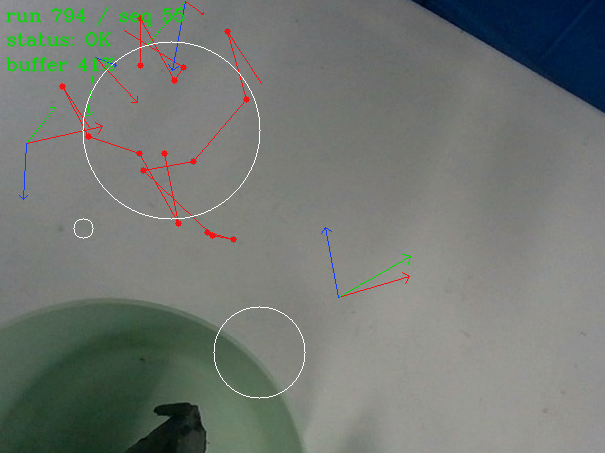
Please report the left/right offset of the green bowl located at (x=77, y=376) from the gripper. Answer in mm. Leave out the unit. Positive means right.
-116

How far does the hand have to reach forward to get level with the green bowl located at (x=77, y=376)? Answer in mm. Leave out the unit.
70

